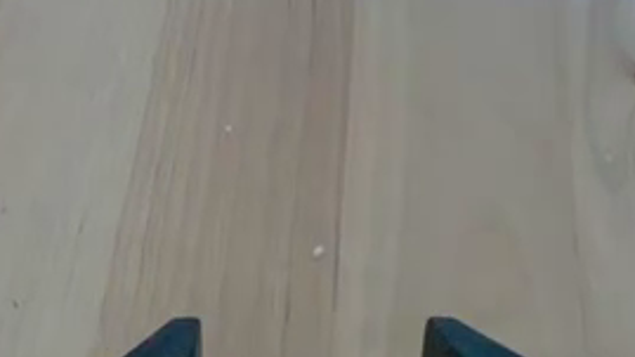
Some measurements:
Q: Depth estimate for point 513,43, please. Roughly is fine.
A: 19 centimeters
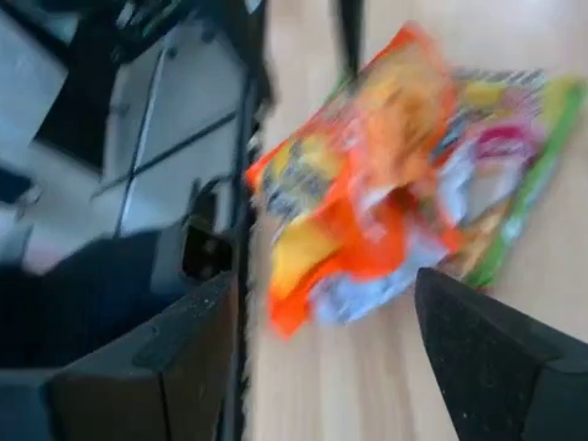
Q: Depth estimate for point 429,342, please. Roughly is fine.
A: 10 centimeters
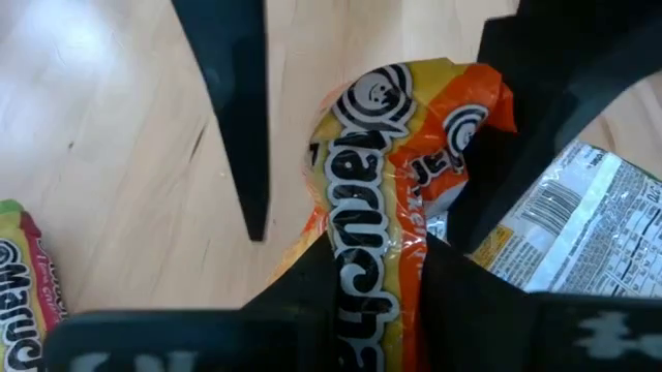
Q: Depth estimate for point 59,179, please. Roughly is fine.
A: 22 centimeters
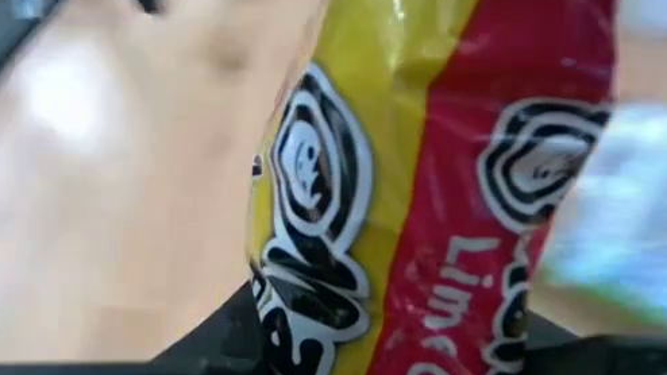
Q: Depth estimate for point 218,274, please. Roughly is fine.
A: 24 centimeters
